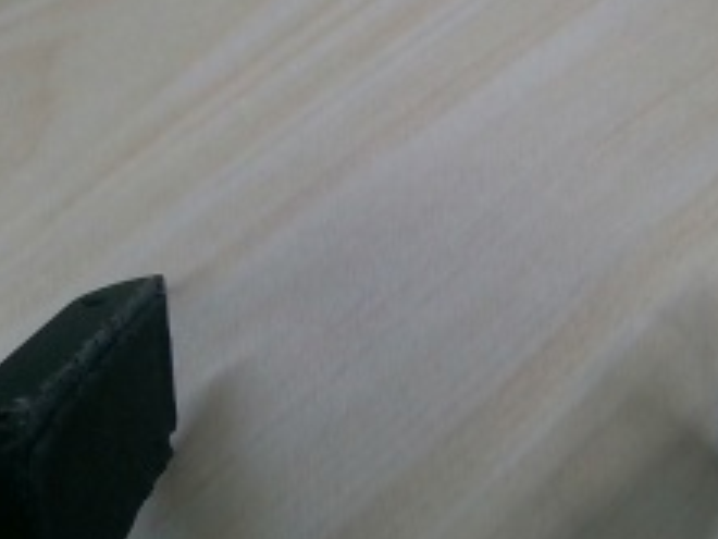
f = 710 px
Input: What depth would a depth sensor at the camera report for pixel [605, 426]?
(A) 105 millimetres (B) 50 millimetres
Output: A
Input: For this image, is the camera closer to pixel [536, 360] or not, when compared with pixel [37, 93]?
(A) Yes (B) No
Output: A
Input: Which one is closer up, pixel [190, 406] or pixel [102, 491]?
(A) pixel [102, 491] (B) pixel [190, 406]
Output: A
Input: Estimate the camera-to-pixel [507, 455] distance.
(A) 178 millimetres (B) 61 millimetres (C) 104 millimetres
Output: C
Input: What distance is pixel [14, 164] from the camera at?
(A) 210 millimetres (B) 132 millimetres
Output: B
